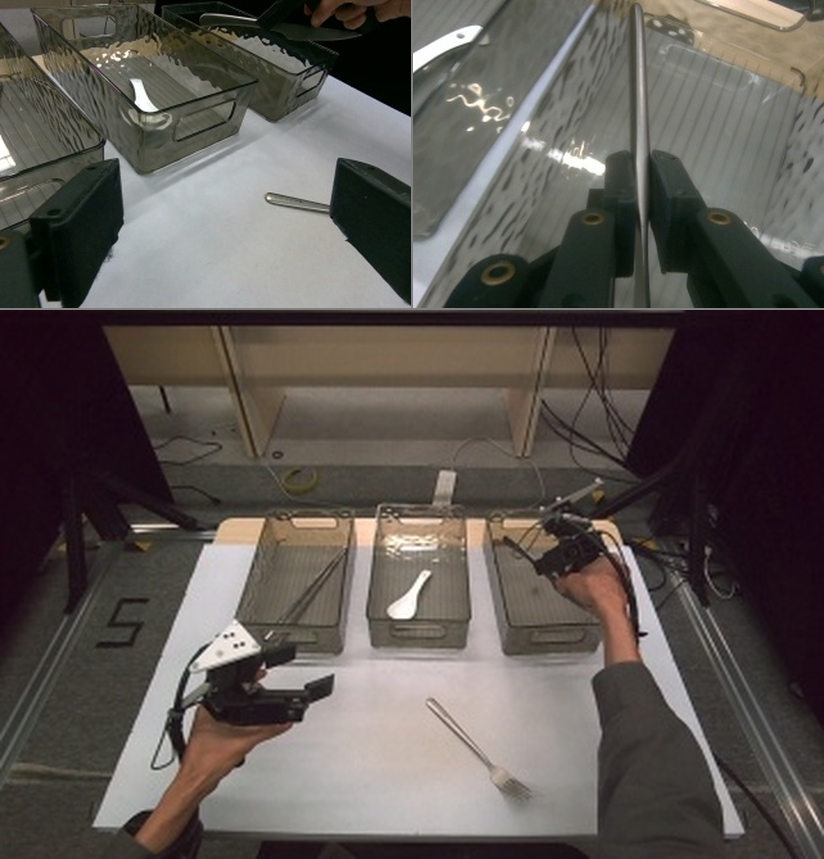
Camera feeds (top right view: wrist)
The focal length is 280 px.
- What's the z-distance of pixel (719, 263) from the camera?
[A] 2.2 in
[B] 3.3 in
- A
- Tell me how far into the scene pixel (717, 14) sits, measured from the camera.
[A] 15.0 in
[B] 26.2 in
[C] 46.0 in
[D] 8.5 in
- D
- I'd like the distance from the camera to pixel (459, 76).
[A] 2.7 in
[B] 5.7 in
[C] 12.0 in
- B
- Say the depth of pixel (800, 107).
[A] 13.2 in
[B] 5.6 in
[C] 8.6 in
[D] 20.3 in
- C
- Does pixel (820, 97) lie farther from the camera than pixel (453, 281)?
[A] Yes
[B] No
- A
